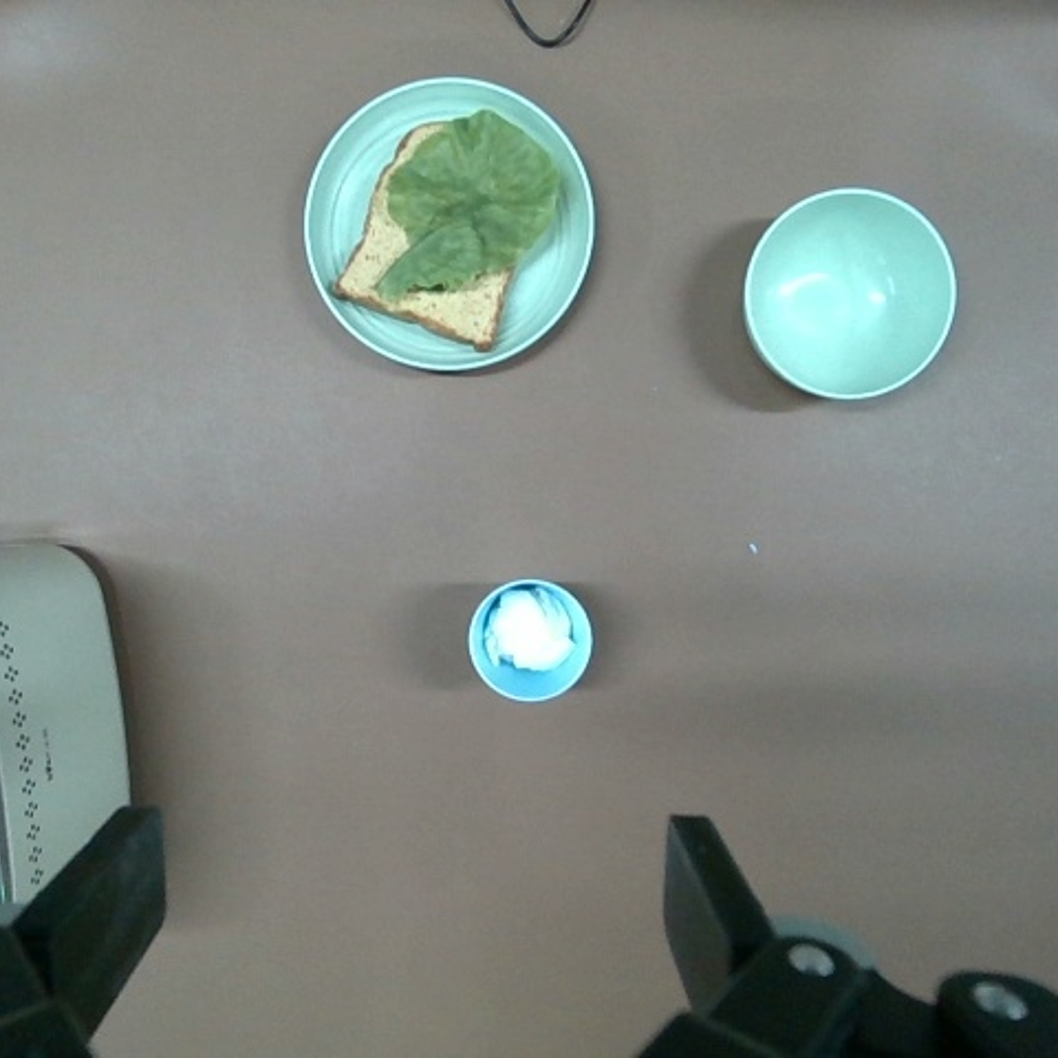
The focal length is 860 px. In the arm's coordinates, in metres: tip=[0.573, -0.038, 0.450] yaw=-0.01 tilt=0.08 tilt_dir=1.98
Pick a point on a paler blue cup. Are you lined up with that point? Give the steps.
Paler blue cup: at (532, 640)
Where the gripper would land: (478, 621)
Error right in the image ~ 0.037 m
Error up in the image ~ -0.015 m
Image right, in the arm's axes = (cos(yaw), sin(yaw)) = (cos(-0.01), sin(-0.01)) = (1.000, -0.010)
Image up, in the arm's axes = (-sin(yaw), cos(yaw)) = (0.010, 1.000)
Move = error right * image right + error up * image up = 0.037 * (1.000, -0.010) + (-0.015) * (0.010, 1.000) = (0.037, -0.015) m
Goal = tip + move = (0.573, -0.038) + (0.037, -0.015) = (0.610, -0.053) m
Distance to move = sqrt(0.037**2 + (-0.015)**2) = 0.040 m
Lined up (within 0.02 m)? 0.040 >= 0.02, so no
